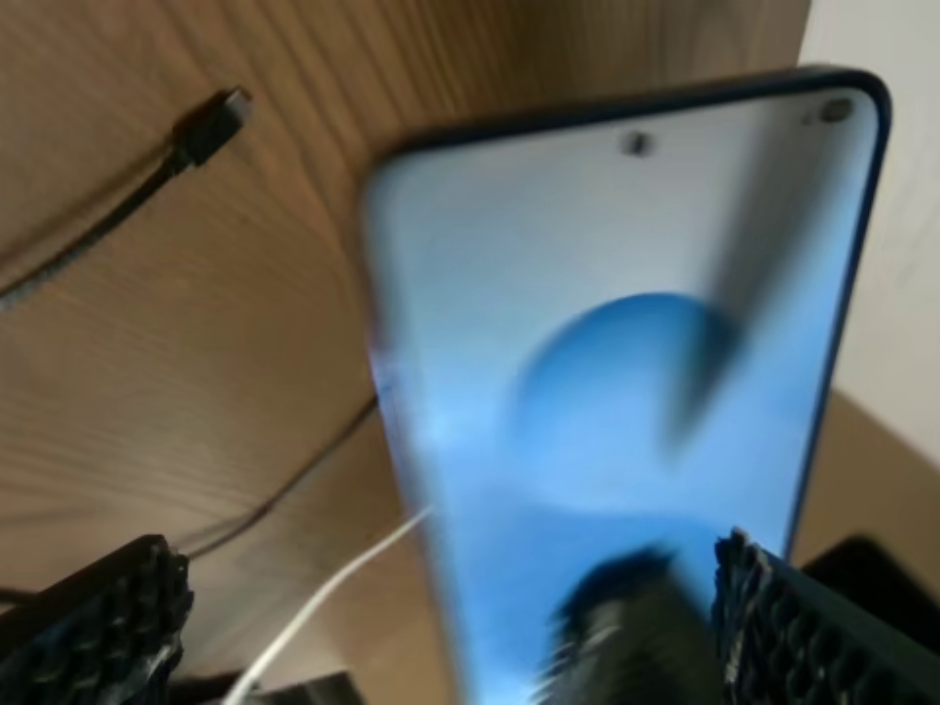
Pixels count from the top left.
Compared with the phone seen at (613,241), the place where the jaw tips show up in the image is lower.
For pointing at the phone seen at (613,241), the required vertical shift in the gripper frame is up.
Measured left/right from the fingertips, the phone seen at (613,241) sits 2cm to the right.
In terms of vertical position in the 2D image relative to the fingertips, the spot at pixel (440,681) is further down.
